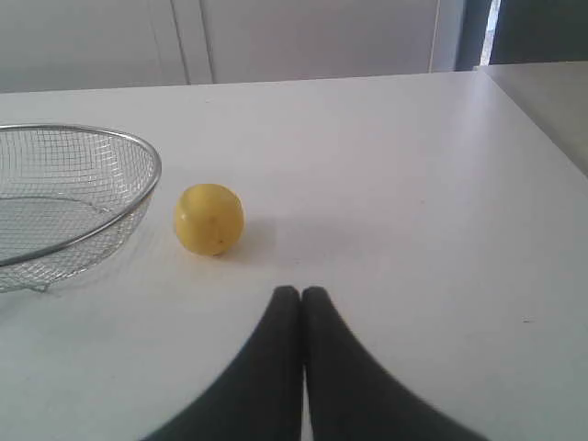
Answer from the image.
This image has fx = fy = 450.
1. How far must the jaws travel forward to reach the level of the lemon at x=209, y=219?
The lemon at x=209, y=219 is 8.6 in ahead.
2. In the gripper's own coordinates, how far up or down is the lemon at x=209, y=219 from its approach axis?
The gripper should go 2.3 in down.
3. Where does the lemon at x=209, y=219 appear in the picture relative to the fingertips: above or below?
The lemon at x=209, y=219 appears above the fingertips in the picture.
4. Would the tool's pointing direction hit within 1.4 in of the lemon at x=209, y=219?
no
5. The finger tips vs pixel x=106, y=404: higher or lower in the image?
In the image, the finger tips appear higher than pixel x=106, y=404.
